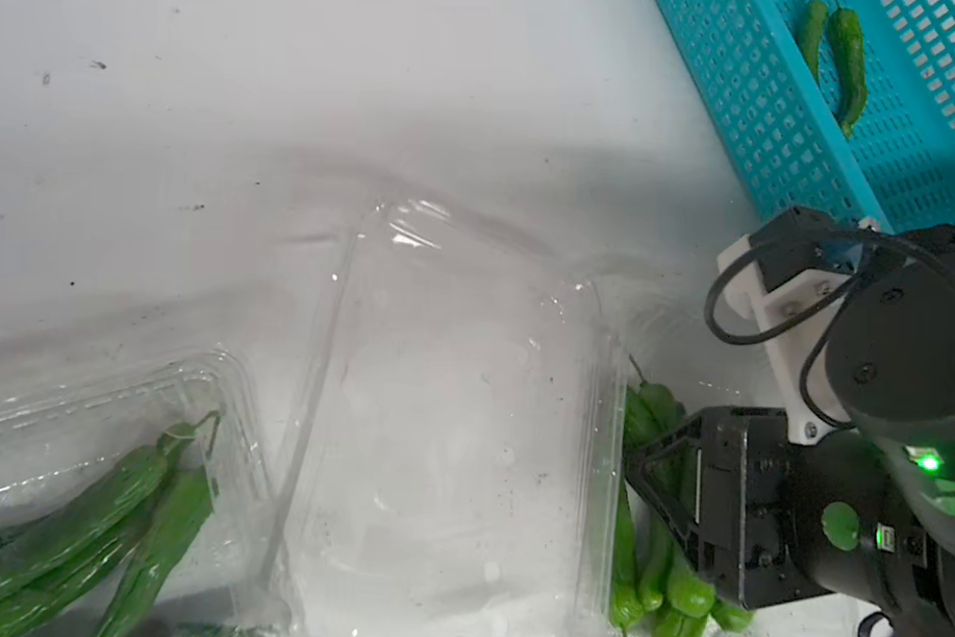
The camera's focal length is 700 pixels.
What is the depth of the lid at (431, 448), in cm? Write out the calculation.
Actual size ~ 13.7 cm
Opposite edges: (311, 429), (585, 474)
Size in the image = sqrt((585 - 311)**2 + (474 - 429)**2) = 278 px
Depth = focal length * actual size / size in the image = 700 * 13.7 / 278 = 34.5 cm
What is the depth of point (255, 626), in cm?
29.1
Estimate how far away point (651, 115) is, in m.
0.46
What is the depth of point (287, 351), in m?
0.33
